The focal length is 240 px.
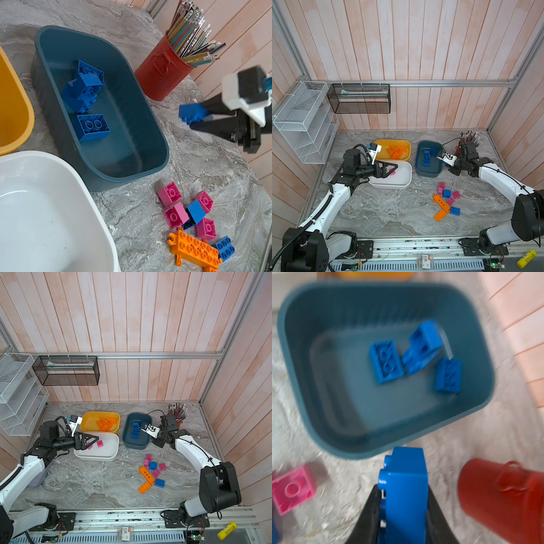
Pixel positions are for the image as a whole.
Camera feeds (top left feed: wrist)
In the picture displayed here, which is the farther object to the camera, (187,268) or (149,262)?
(187,268)

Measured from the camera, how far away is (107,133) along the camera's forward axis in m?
0.403

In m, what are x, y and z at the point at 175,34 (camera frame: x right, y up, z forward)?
(0.082, 0.189, 0.485)

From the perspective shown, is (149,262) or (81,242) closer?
(81,242)

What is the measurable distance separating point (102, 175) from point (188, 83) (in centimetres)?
51.6

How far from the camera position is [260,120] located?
309mm

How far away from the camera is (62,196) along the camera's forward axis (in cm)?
29.5

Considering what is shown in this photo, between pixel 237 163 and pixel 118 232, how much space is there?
0.450 metres

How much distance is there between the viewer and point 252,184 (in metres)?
0.661

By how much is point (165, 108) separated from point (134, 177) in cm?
29.2

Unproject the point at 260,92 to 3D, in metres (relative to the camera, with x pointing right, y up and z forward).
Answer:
(0.136, 0.044, 0.250)

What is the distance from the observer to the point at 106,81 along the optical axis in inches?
18.96

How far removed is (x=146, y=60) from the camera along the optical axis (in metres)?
0.546

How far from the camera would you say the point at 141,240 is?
0.362 metres

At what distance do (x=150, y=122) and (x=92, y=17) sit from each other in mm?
307

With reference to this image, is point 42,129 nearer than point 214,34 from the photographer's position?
Yes

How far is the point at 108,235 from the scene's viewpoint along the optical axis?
0.872ft

